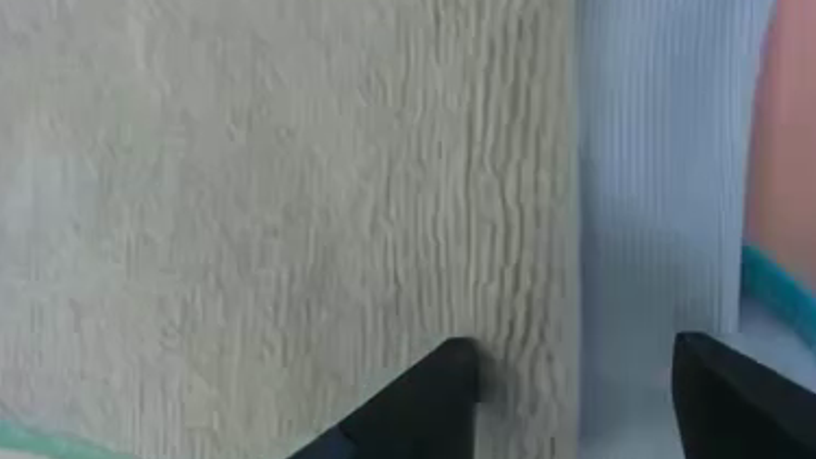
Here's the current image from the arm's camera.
the blue towel at (x=675, y=64) left or right of hand: Right.
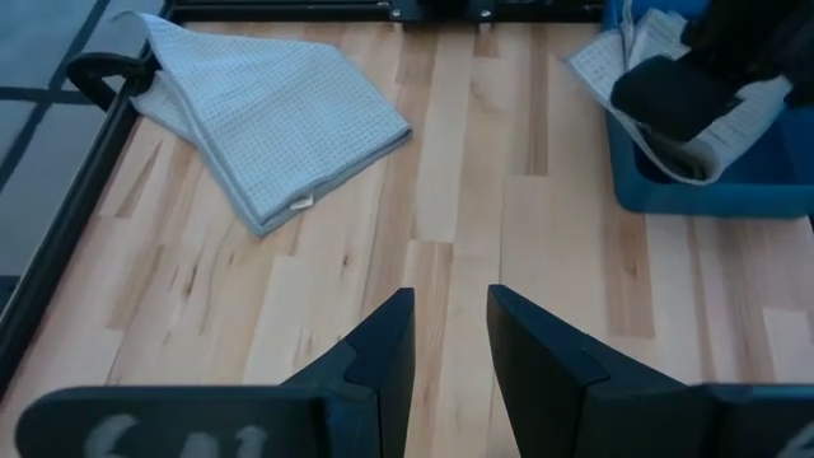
the folded light grey towel at (x=274, y=121) left or right of hand: Left.
